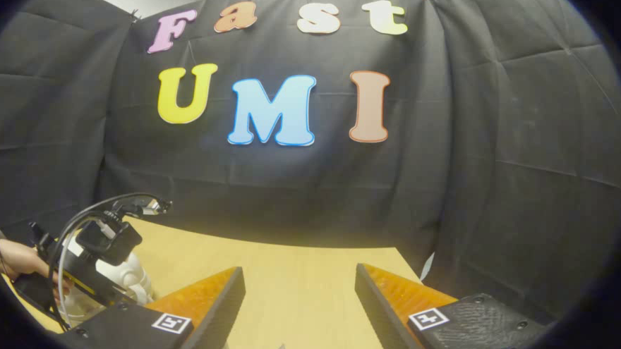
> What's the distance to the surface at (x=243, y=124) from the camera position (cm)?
approximately 82.7cm
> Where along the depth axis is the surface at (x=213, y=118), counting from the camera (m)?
approximately 0.835m
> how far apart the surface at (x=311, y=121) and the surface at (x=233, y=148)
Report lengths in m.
approximately 0.322m
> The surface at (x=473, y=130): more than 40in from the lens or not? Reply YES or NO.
NO
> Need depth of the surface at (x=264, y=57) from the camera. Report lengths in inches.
approximately 31.5in
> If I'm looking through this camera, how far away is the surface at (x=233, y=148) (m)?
approximately 0.837m
